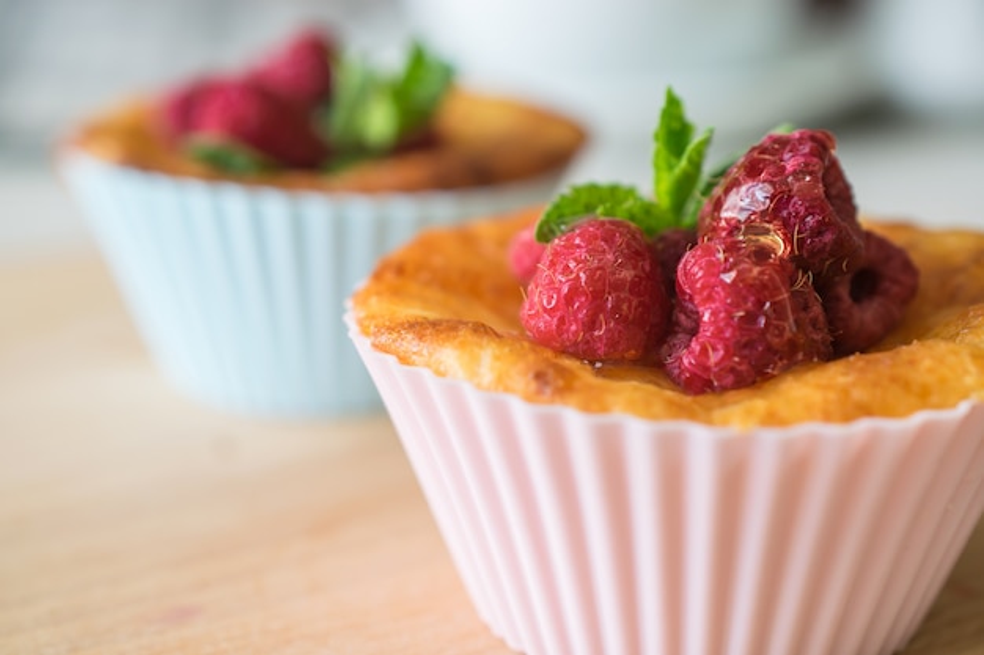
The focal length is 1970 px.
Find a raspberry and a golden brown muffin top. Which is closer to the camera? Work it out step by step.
Raspberry: at (741, 318), depth ≈ 19.7 cm
Golden brown muffin top: at (439, 165), depth ≈ 28.4 cm
Depths: 19.7 < 28.4
Closer to the camera: raspberry
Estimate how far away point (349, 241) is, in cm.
27.6
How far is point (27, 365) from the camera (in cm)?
30.3
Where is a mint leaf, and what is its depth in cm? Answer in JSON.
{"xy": [678, 162], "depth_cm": 22.3}
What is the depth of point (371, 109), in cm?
29.1
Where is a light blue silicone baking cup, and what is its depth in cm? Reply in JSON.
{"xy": [258, 275], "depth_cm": 28.2}
